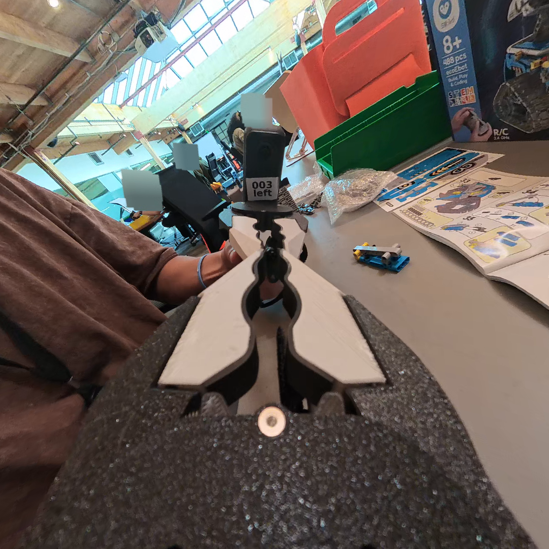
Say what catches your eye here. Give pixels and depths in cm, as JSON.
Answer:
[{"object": "green bin", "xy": [380, 139], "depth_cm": 45.7}, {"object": "kit box", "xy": [490, 68], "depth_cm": 31.2}]

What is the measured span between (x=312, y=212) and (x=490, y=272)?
1.174 ft

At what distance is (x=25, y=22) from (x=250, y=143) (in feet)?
16.742

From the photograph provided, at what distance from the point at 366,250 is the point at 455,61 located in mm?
328

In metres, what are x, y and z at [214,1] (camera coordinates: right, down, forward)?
(-1.222, -5.534, 4.675)

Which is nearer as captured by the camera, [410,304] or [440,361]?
[440,361]

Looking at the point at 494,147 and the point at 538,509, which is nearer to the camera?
the point at 538,509

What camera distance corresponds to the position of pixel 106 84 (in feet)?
12.733

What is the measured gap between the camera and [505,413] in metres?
0.139

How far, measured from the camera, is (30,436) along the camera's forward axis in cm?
21.3

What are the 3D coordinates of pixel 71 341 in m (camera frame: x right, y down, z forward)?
(-0.250, 0.082, 0.284)

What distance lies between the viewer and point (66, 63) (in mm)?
3350

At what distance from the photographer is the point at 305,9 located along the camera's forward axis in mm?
4988

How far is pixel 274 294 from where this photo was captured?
0.957ft

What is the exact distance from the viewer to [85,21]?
337.6 cm

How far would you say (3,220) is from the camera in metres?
0.287

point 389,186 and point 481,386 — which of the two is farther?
point 389,186

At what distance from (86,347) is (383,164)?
1.988 feet
